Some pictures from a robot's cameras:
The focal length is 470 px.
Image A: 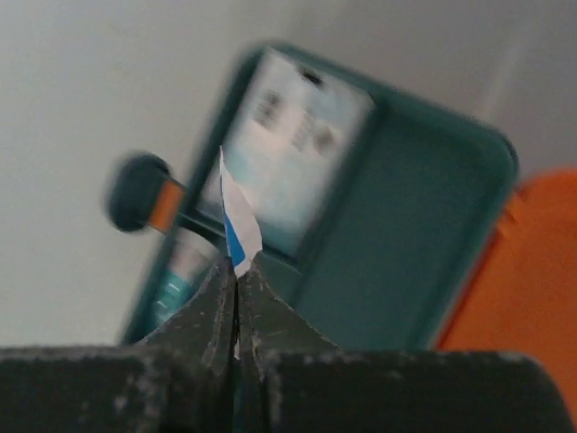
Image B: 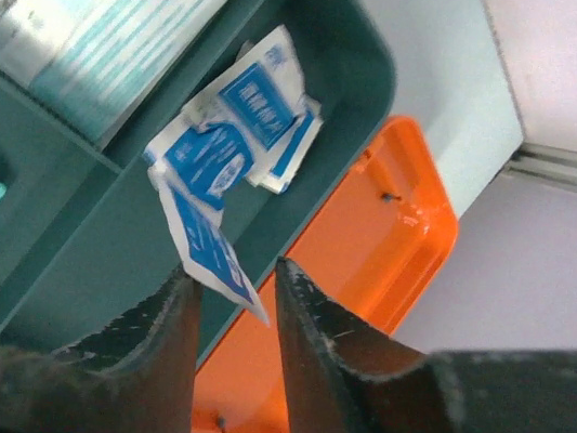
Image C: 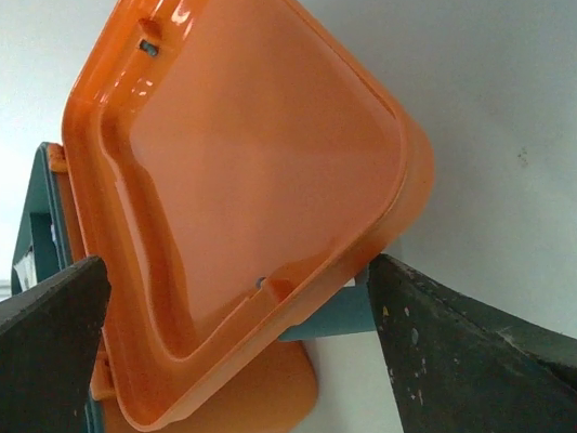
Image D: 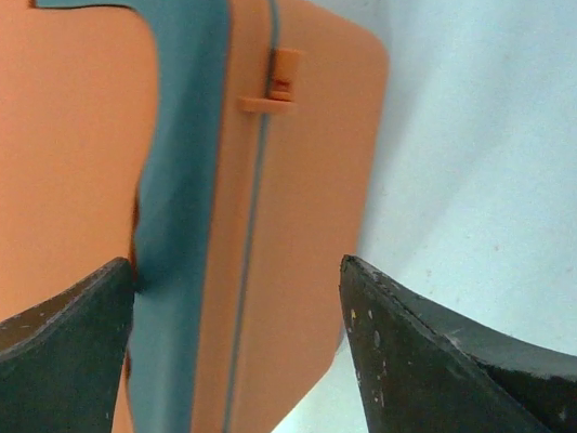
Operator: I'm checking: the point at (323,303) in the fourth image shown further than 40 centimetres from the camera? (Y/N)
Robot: N
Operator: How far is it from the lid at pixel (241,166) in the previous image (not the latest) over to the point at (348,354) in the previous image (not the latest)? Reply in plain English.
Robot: The actual distance between the lid at pixel (241,166) in the previous image (not the latest) and the point at (348,354) in the previous image (not the latest) is close to 12.1 centimetres.
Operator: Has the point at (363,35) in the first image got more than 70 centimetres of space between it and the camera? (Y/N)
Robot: N
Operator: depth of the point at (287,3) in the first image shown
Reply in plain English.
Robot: The point at (287,3) in the first image shown sits 37.2 centimetres from the camera.
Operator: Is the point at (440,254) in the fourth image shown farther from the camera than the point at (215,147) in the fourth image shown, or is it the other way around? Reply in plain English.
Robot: Given the point at (440,254) in the fourth image shown and the point at (215,147) in the fourth image shown, the farther one from the lens is the point at (440,254) in the fourth image shown.
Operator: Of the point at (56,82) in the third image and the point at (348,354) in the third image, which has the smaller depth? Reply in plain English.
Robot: When the point at (56,82) in the third image and the point at (348,354) in the third image are compared by distance to the camera, the closer is the point at (348,354) in the third image.
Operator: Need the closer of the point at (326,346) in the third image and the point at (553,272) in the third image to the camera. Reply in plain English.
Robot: Of the point at (326,346) in the third image and the point at (553,272) in the third image, nearest the camera position is the point at (553,272) in the third image.
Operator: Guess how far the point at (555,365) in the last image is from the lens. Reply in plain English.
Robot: Measured from the camera, the point at (555,365) in the last image is 6.8 centimetres away.
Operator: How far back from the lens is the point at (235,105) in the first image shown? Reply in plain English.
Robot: The point at (235,105) in the first image shown sits 25.6 centimetres from the camera.
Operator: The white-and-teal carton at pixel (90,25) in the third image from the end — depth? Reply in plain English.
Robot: From the lens, the white-and-teal carton at pixel (90,25) in the third image from the end is about 14.0 centimetres away.
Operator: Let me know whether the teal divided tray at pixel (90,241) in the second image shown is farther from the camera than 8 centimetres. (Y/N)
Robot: Y
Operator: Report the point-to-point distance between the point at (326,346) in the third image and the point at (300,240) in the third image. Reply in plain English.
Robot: distance from the point at (326,346) in the third image to the point at (300,240) in the third image is roughly 11.8 centimetres
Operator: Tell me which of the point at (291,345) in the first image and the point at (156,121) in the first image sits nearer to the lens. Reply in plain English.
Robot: Looking at the point at (291,345) in the first image and the point at (156,121) in the first image, the camera sits closer to the point at (291,345) in the first image.
